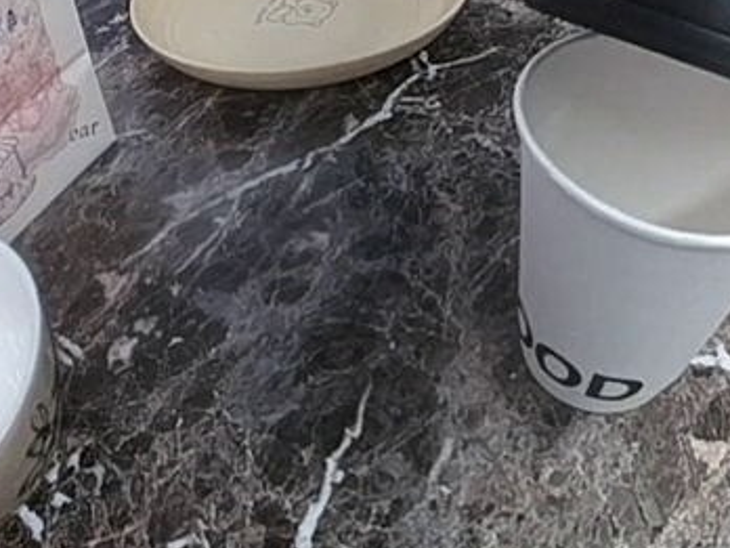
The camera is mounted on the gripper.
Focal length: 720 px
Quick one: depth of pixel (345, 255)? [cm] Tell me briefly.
The z-distance from the camera to pixel (345, 255) is 29.6 cm.

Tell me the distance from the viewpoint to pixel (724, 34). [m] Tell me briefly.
In camera coordinates, pixel (724, 34) has a depth of 0.127 m.

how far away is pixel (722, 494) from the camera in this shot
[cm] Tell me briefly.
From the viewpoint of this photo, pixel (722, 494) is 22.0 cm away.

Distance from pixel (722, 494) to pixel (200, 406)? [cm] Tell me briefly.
The actual distance between pixel (200, 406) and pixel (722, 494) is close to 18.8 cm.

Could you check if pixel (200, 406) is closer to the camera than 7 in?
No

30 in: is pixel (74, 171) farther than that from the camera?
No

